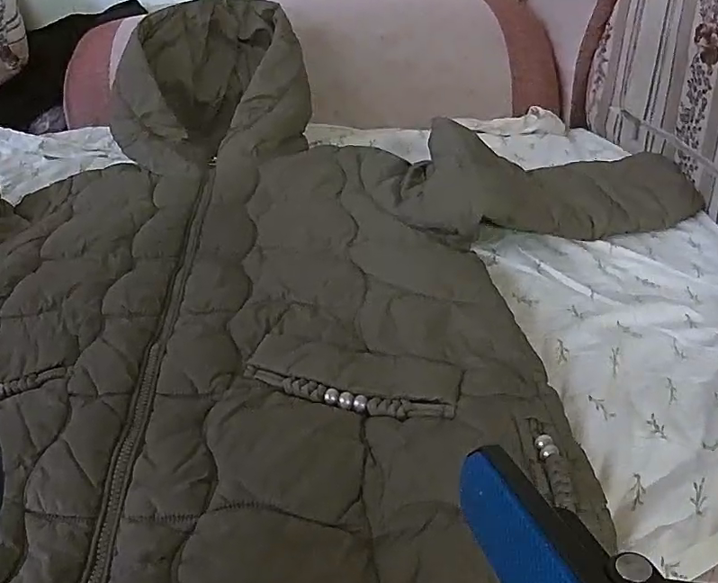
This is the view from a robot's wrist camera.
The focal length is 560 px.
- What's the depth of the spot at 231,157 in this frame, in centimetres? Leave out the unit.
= 65.2
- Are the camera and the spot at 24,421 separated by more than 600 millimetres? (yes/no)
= No.
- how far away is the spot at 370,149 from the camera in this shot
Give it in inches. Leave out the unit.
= 26.1
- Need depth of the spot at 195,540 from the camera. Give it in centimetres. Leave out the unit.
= 24.7
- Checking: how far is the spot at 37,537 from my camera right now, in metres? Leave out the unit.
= 0.225
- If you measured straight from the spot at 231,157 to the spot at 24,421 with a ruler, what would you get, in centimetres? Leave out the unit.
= 44.0
